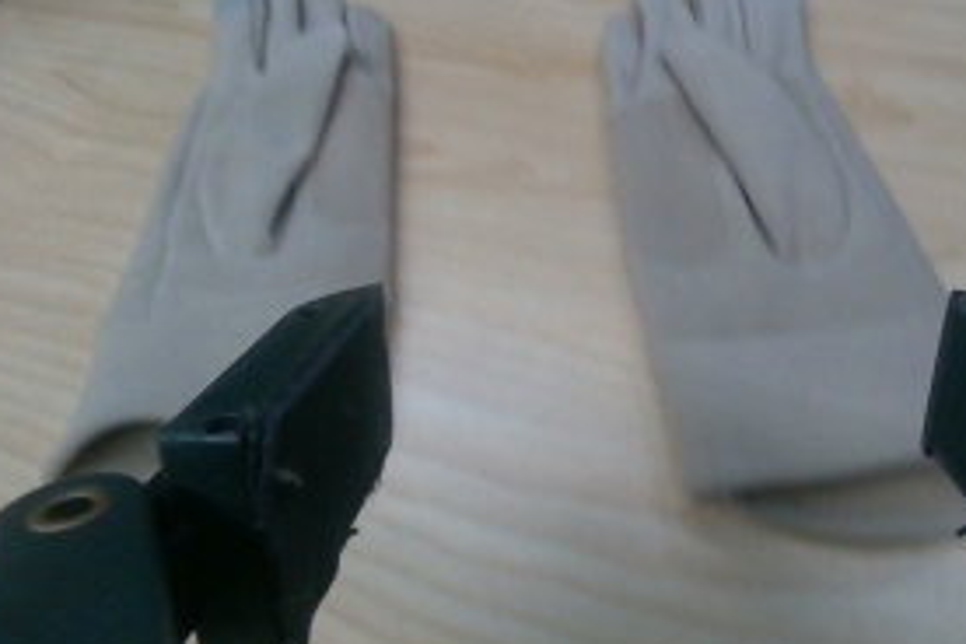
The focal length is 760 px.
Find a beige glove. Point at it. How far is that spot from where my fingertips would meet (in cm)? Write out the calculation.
Where the fingertips would meet: pixel (643, 344), depth ≈ 11.2 cm
Beige glove: pixel (782, 274), depth ≈ 22.1 cm
Forward = object depth - fingertip depth = 22.1 - 11.2 = 10.9 cm
Right of the fingertips ≈ 4.9 cm
Down from the fingertips ≈ -1.4 cm
Distance = √(forward² + right² + down²) = √(10.9² + 4.9² + (-1.4)²) = 12.0 cm
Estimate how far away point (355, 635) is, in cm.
17.8
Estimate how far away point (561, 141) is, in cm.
28.0
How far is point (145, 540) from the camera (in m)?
0.06
